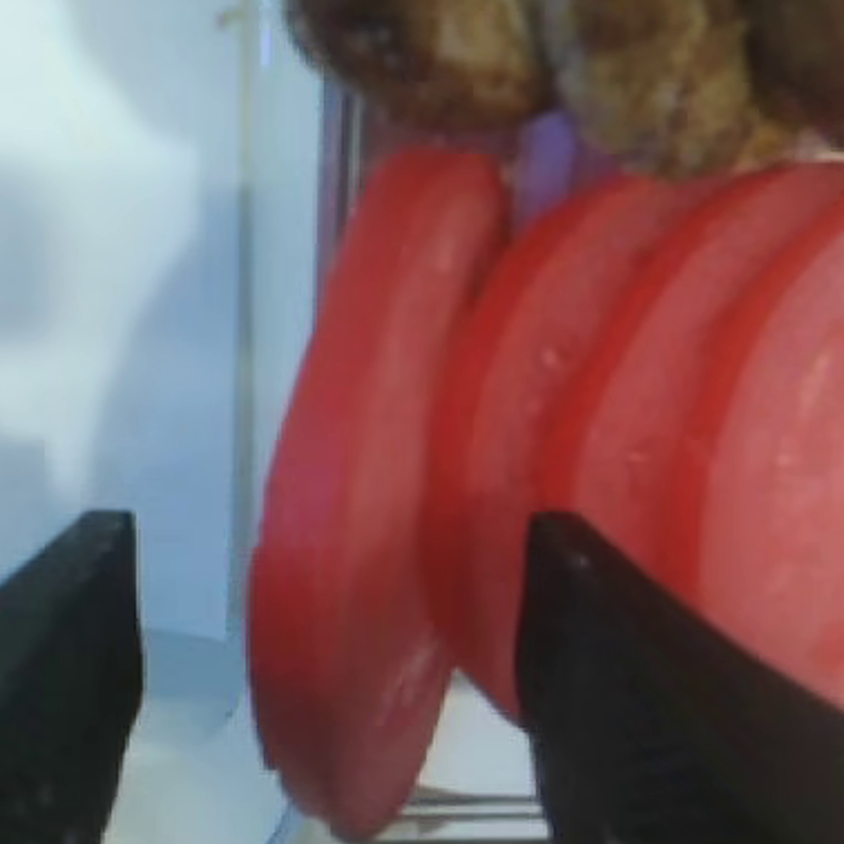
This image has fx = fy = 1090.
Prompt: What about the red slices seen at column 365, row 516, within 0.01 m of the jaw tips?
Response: No.

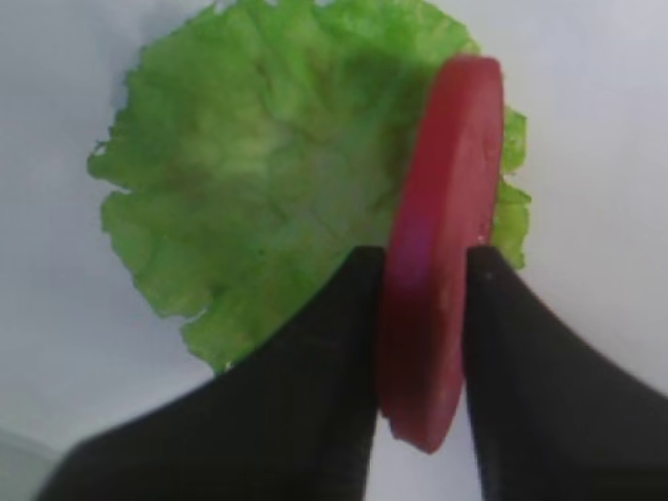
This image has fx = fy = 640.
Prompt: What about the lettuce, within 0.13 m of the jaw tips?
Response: Yes.

